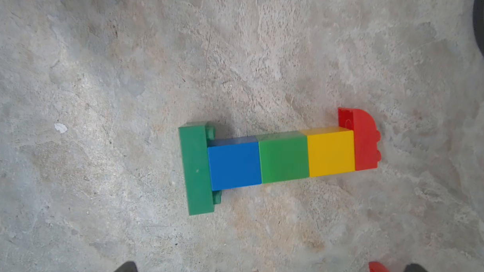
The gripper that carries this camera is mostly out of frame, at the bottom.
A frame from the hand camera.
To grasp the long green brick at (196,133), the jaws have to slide left.
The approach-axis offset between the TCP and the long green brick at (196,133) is 107 mm.
